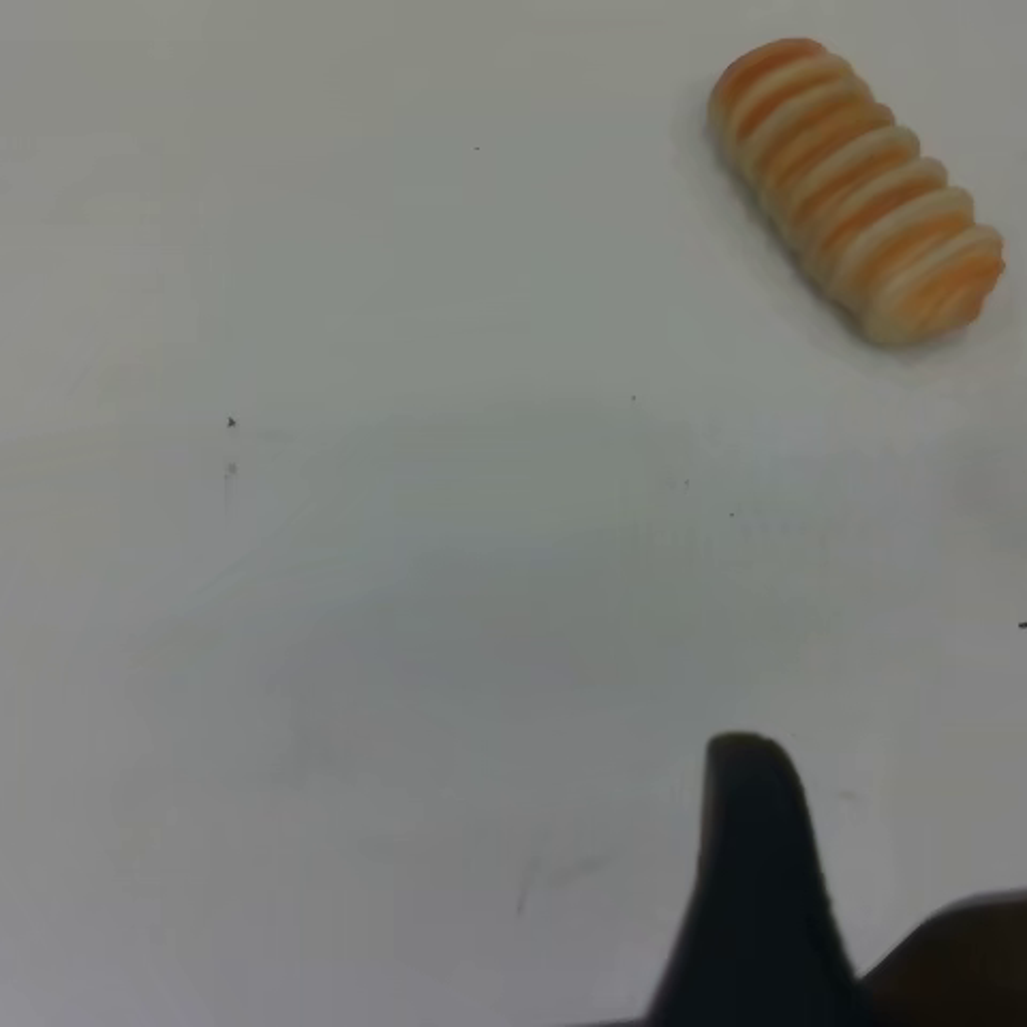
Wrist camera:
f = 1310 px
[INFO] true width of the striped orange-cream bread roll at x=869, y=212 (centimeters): 6
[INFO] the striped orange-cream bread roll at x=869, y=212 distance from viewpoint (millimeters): 499
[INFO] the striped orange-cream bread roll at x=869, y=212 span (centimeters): 15
